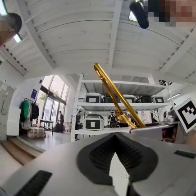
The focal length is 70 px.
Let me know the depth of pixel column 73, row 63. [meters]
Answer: The camera is separated from pixel column 73, row 63 by 2.082 m.
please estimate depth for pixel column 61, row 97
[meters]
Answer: The z-distance from the camera to pixel column 61, row 97 is 5.194 m.
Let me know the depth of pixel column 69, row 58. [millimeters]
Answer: The depth of pixel column 69, row 58 is 1916 mm.
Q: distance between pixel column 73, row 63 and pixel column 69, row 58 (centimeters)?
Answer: Straight-line distance, pixel column 73, row 63 to pixel column 69, row 58: 20.7 cm.
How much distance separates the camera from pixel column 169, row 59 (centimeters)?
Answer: From where the picture was taken, pixel column 169, row 59 is about 126.5 cm away.
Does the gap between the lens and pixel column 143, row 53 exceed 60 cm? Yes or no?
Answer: yes
